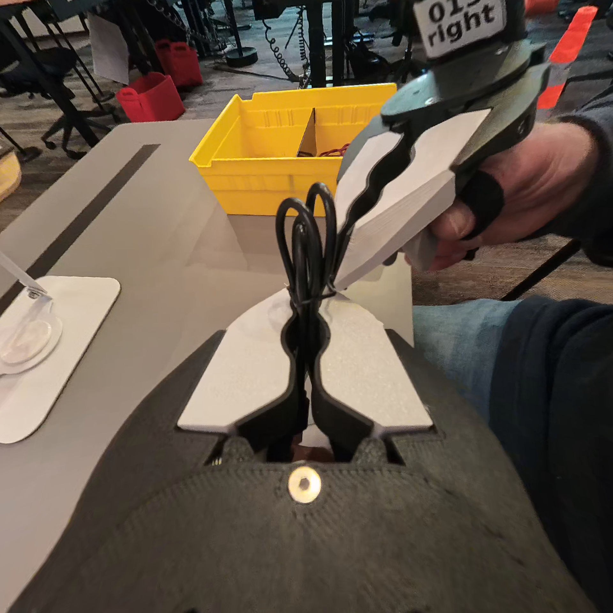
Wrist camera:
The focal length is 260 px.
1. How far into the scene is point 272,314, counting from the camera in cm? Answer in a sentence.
The camera is 10cm from point 272,314.
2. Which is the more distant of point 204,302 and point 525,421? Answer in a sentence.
Point 204,302 is deeper.
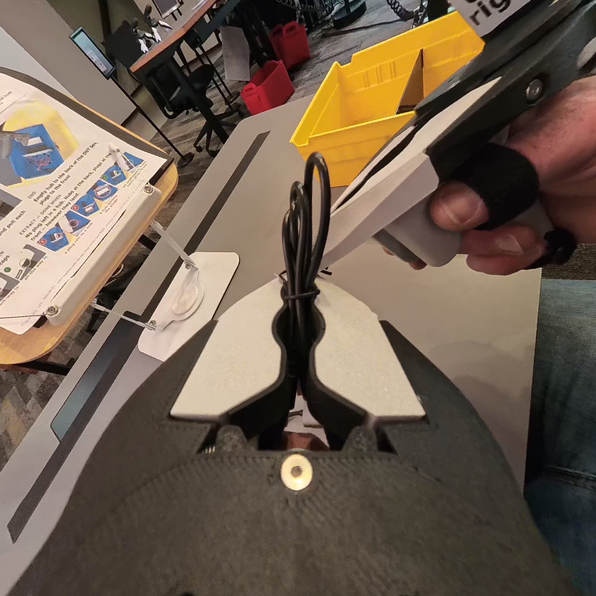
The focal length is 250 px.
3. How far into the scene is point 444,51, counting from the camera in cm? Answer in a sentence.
The camera is 38cm from point 444,51.
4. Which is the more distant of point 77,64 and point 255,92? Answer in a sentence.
Point 77,64 is deeper.
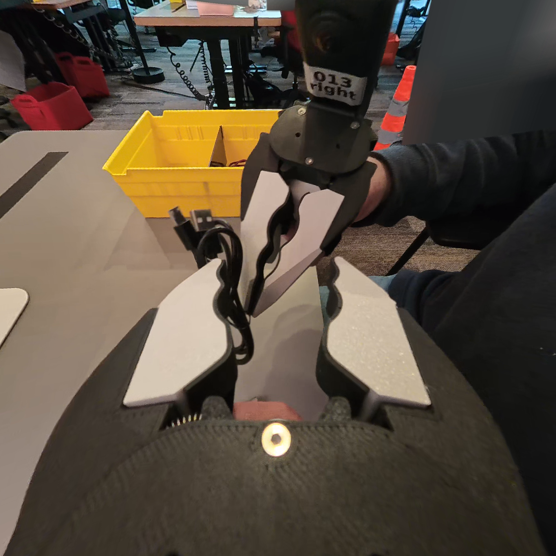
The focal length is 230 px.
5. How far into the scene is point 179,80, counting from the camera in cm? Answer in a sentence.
The camera is 296cm from point 179,80.
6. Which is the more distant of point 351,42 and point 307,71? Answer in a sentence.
Point 307,71 is deeper.
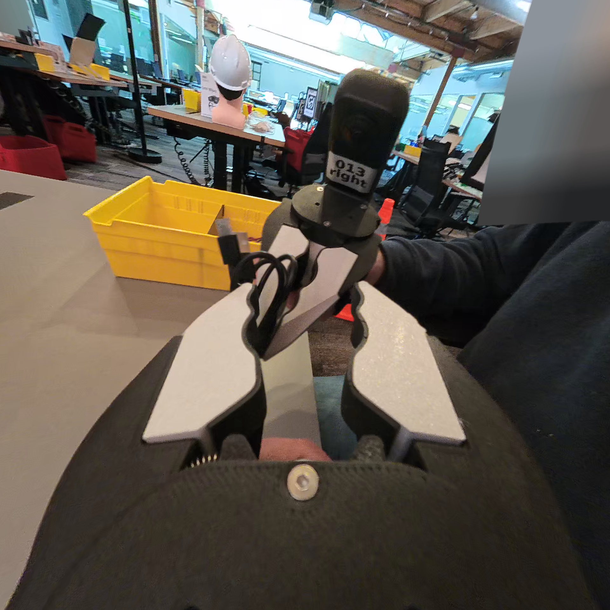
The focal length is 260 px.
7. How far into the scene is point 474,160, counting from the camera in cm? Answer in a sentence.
The camera is 57cm from point 474,160.
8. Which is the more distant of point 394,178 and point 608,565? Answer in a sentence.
Point 394,178 is deeper.
